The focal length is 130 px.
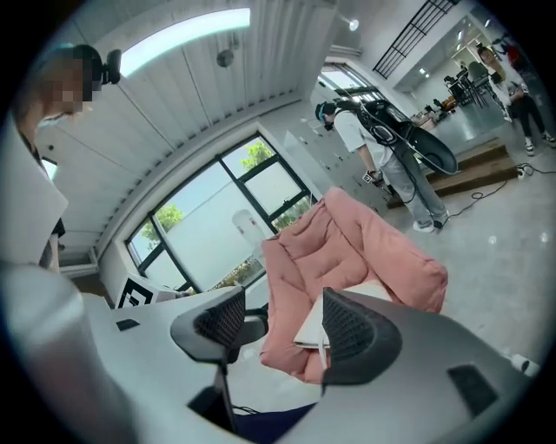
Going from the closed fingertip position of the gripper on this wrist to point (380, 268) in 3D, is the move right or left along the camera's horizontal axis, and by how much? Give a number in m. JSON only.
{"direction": "right", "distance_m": 0.382}

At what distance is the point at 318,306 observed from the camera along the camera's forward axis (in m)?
0.507

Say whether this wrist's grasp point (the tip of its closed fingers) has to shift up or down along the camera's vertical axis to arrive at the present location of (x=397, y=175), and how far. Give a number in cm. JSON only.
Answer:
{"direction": "up", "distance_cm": 45.7}

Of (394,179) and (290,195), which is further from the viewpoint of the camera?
(290,195)

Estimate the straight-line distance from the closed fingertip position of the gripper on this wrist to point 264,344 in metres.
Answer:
0.438

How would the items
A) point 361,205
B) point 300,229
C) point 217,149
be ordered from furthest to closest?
1. point 217,149
2. point 300,229
3. point 361,205

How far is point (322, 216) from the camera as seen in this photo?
30.54 inches

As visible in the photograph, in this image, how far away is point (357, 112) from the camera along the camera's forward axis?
778 millimetres

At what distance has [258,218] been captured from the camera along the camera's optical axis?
2199mm

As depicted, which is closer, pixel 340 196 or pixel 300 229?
pixel 340 196

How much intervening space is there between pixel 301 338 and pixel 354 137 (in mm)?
1326

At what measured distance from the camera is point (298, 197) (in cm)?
234.1

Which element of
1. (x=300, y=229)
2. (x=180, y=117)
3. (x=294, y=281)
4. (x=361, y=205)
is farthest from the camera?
(x=180, y=117)

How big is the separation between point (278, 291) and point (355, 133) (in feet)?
4.135

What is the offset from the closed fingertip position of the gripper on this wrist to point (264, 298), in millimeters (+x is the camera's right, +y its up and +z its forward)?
(-244, -1063, 1690)

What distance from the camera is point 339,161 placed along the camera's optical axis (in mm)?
1688

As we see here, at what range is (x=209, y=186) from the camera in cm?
215.9

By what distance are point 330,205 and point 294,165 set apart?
1.664 metres

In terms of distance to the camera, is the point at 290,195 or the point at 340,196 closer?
the point at 340,196

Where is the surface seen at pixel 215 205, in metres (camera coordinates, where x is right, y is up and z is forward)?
(-1.135, 0.305, 2.142)

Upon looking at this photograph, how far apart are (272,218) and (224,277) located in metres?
1.308

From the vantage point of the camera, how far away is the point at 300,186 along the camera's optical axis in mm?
2337

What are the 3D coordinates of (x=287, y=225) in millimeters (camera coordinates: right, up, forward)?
(114, -27, 2292)

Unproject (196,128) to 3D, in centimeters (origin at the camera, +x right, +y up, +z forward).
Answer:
(-139.2, 156.3, 167.6)

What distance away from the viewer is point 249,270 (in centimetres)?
214.7

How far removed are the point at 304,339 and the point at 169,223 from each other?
2702 mm

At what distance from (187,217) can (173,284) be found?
49.19 inches
